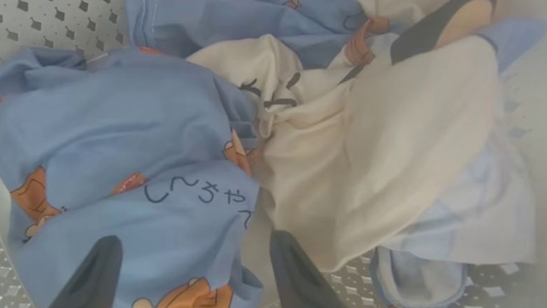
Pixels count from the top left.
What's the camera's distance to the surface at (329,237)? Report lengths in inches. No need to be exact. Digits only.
7
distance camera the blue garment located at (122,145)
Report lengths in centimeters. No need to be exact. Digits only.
15
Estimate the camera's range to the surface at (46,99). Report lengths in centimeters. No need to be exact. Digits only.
15
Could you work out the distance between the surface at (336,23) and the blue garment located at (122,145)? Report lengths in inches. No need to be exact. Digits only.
5
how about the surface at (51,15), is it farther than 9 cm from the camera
yes
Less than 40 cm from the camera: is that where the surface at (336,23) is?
yes
